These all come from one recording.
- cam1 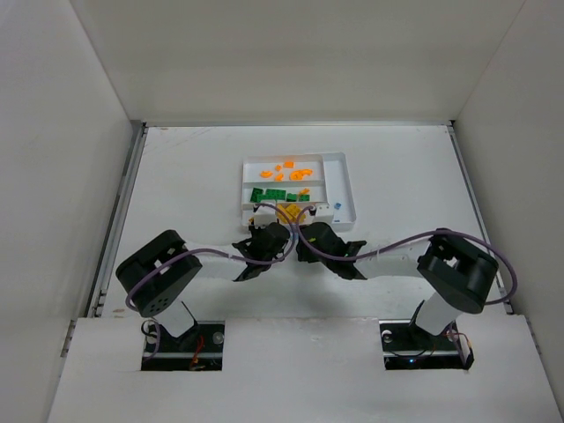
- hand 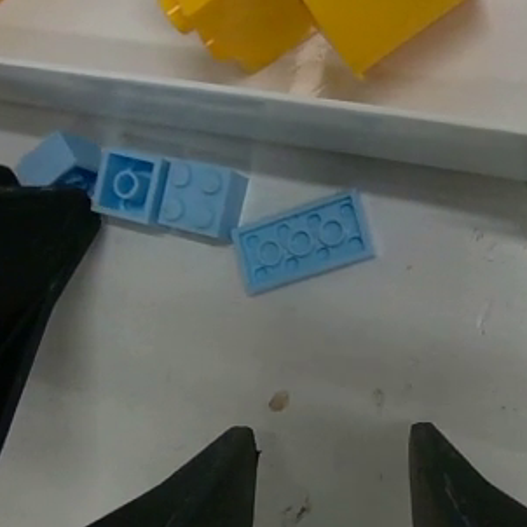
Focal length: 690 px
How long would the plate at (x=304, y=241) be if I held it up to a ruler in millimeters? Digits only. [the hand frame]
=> 32
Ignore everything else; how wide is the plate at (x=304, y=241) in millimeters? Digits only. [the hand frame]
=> 16
